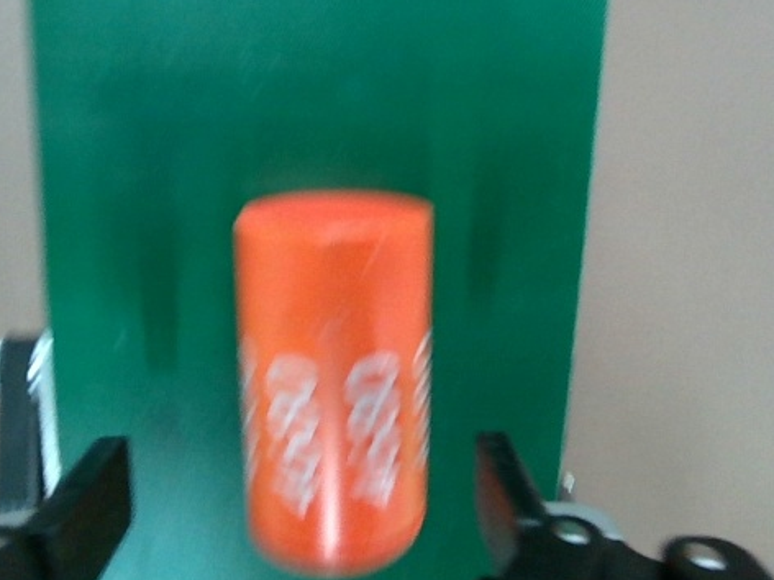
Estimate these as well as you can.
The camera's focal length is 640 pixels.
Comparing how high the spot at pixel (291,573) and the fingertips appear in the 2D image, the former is lower.
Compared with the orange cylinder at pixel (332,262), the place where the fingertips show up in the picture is lower.
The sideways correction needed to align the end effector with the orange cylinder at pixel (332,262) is 0.008 m right.
